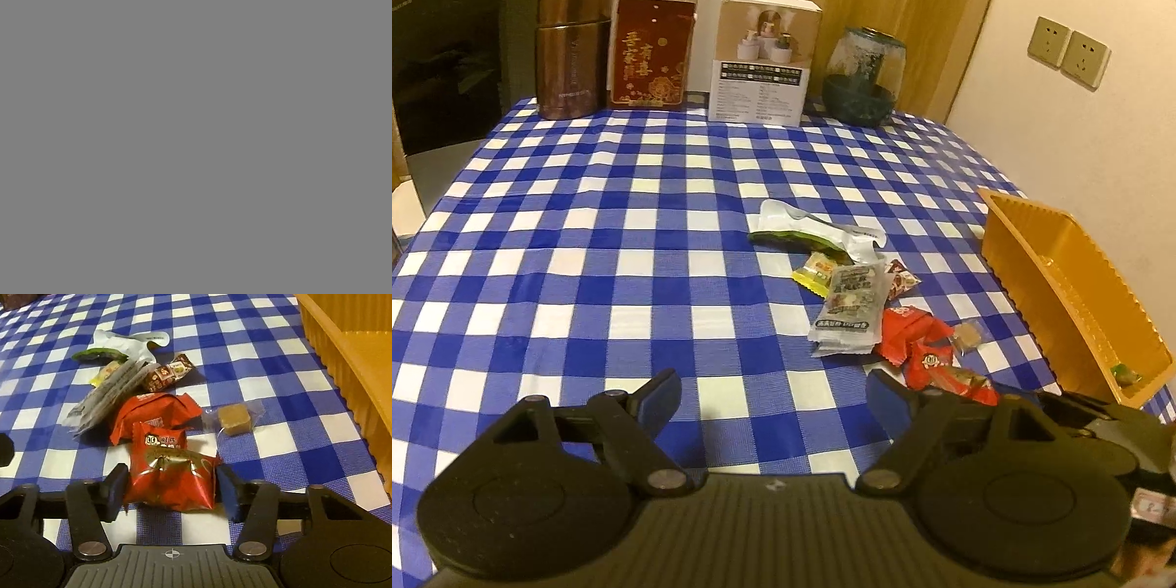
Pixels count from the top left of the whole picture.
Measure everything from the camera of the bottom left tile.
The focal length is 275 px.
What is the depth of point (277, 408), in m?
0.20
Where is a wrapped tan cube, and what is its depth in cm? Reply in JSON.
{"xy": [233, 420], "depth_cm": 19.1}
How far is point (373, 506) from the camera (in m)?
0.13
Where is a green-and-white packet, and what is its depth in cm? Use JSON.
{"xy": [118, 345], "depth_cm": 27.4}
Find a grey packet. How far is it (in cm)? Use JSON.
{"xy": [103, 400], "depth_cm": 19.7}
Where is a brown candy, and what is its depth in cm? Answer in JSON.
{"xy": [169, 372], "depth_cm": 23.3}
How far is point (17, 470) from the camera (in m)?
0.20
